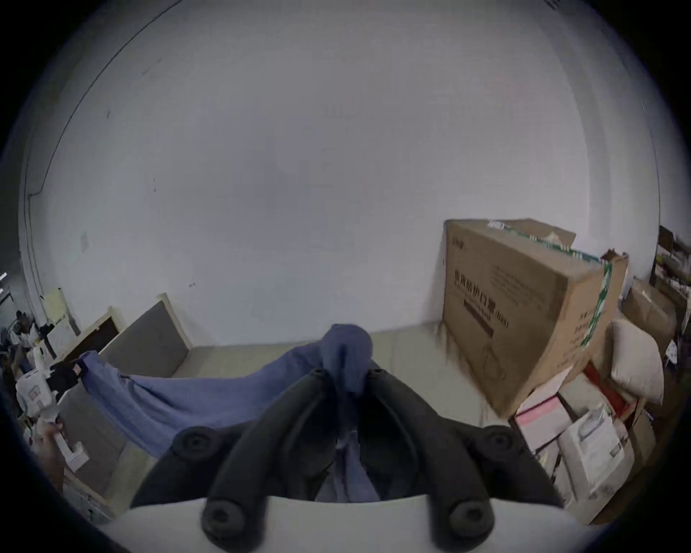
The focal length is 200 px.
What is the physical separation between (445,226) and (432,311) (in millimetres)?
418

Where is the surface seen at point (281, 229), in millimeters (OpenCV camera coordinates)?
(-260, -190, 789)

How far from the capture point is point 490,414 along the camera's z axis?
17.70 inches

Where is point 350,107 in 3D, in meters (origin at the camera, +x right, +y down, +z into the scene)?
(0.020, -0.641, 0.599)

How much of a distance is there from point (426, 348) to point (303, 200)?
2.618 feet

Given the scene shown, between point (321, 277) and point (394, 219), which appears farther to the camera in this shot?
point (321, 277)

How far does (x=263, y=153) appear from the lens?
0.665m

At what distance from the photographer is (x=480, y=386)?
22.32 inches

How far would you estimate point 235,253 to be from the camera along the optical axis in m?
0.820

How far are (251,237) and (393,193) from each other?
0.604 meters

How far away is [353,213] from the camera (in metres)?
0.771

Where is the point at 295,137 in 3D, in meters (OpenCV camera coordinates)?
(-0.190, -0.527, 0.645)

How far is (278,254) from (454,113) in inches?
38.21

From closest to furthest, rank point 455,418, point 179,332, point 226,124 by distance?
point 455,418 < point 226,124 < point 179,332

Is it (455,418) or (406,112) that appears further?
(406,112)

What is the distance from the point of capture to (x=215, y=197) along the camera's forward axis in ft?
2.367

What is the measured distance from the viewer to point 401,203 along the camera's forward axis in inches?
29.74

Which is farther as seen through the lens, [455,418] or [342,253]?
[342,253]

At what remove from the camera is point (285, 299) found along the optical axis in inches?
35.87

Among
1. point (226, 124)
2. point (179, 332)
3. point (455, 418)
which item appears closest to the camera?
point (455, 418)

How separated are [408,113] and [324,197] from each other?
0.486 metres

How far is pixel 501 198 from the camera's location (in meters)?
0.728

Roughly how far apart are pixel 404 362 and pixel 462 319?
0.299 meters
